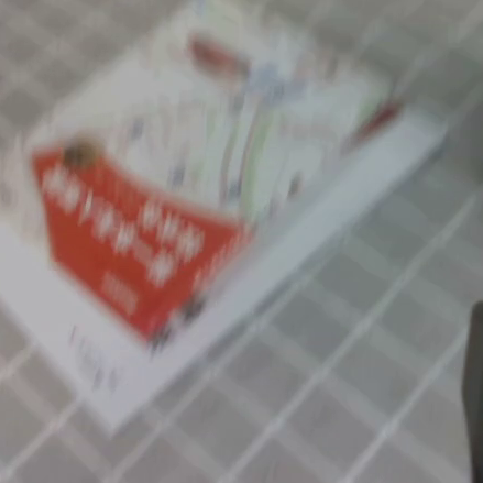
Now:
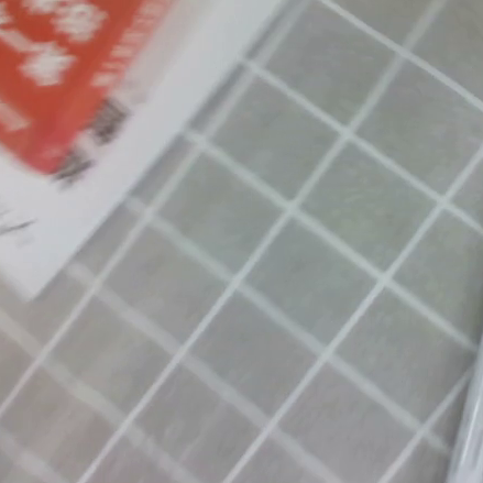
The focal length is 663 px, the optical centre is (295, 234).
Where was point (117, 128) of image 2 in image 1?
[200, 310]
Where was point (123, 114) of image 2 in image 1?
[205, 302]
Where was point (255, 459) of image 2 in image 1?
out of view
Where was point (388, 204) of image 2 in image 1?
[398, 377]
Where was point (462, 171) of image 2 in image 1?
[452, 357]
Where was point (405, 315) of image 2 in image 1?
[410, 465]
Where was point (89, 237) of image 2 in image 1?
[167, 390]
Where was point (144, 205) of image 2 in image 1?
[212, 368]
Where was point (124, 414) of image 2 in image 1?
out of view
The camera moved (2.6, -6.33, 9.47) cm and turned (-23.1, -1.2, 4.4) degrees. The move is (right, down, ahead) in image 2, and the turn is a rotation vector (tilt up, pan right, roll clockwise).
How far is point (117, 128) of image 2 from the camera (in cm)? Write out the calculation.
Match in image 1: (200, 310)
Lens distortion: small
With the camera's turn undone = (200, 310) rotated by (23.1, 1.2, -4.4) degrees = (207, 44)
Disparity in x = 207 − 117 = 90 px
Pixels from centre = 207 − 295 = -88 px
Depth = (focal length × move right − pixels from centre × move ahead) ÷ disparity = (663 × 2.6 − (-88) × 9.47) ÷ 90 = (1723.8 − (-833.36)) ÷ 90 = 2557.16 ÷ 90 = 28.4 cm
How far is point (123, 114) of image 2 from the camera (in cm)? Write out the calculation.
Match in image 1: (205, 302)
Lens distortion: small
With the camera's turn undone = (205, 302) rotated by (23.1, 1.2, -4.4) degrees = (211, 35)
Disparity in x = 211 − 123 = 88 px
Pixels from centre = 211 − 295 = -84 px
Depth = (focal length × move right − pixels from centre × move ahead) ÷ disparity = (663 × 2.6 − (-84) × 9.47) ÷ 88 = (1723.8 − (-795.48)) ÷ 88 = 2519.28 ÷ 88 = 28.6 cm
